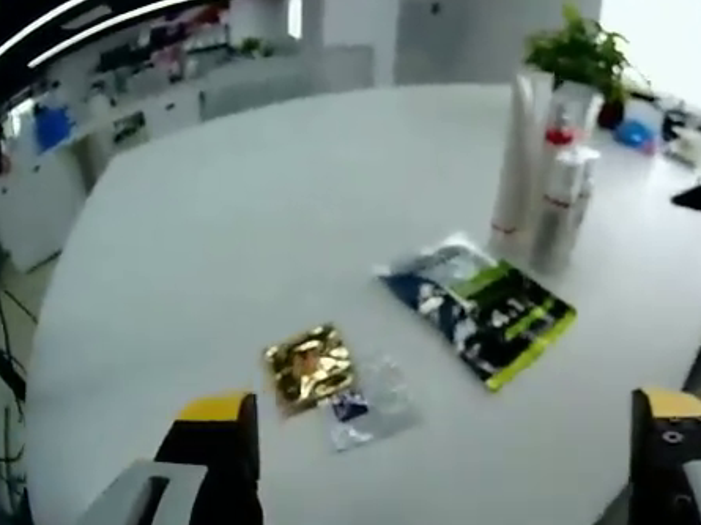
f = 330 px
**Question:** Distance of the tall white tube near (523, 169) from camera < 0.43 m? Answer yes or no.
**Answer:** Yes.

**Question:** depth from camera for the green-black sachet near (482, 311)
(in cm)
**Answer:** Its depth is about 26.3 cm.

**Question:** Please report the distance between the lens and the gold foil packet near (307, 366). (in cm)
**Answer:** The camera is 24.5 cm from the gold foil packet near (307, 366).

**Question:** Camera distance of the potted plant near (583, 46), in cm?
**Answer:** 64.9 cm or so.

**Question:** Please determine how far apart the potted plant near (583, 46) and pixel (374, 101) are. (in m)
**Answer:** Around 0.669 m.

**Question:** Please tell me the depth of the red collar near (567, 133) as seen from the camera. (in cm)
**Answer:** Its depth is about 26.3 cm.

